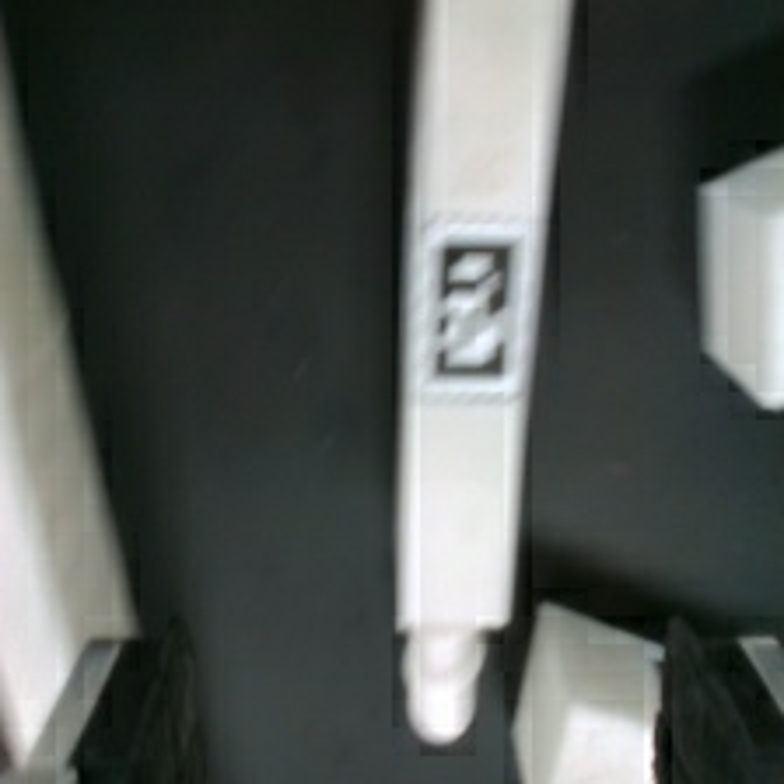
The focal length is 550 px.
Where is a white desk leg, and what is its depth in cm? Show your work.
Location: (491, 71)
Opposite edges: (403, 361), (528, 374)
Apparent size = sqrt((528 - 403)^2 + (374 - 361)^2) = 126 px
Real size ≈ 3.2 cm
Distance = focal length * real size / apparent size = 550 * 3.2 / 126 = 14.0 cm
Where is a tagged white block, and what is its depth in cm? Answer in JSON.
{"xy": [740, 215], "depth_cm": 14.9}
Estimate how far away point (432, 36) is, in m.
0.126
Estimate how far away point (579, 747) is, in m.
0.165
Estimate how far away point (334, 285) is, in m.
0.166
